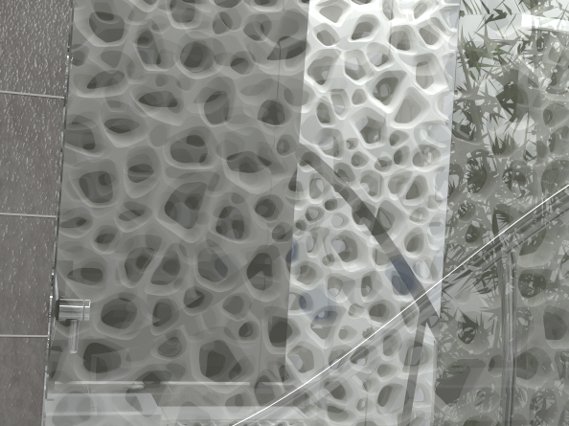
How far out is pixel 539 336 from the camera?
1.13 m

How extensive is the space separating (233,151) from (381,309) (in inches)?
10.8

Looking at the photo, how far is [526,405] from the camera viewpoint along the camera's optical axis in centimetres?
113

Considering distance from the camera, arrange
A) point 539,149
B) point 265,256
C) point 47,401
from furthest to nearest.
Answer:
point 539,149 → point 265,256 → point 47,401

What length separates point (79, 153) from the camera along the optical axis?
97 centimetres

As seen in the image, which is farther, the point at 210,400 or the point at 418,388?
the point at 418,388

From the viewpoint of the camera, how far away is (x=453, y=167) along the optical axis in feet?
3.58

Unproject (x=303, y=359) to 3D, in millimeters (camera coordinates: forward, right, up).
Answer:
(1044, 23, -180)

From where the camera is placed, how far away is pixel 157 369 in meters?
1.00

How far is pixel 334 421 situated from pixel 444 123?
0.40 metres

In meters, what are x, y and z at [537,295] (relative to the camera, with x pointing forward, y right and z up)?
(1.13, 0.34, -0.11)

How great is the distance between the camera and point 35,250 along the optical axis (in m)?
0.95

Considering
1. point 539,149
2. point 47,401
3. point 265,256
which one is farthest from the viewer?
point 539,149

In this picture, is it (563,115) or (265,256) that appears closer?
(265,256)

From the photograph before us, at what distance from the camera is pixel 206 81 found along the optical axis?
1003mm

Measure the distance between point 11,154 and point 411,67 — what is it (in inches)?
19.4

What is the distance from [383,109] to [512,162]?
20 cm

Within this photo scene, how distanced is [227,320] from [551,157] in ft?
1.60

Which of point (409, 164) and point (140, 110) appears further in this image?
point (409, 164)

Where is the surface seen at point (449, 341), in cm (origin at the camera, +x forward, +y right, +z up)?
(110, 21, -17)

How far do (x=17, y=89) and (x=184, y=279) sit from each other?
28cm

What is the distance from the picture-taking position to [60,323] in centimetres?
97

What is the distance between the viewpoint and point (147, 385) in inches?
39.1
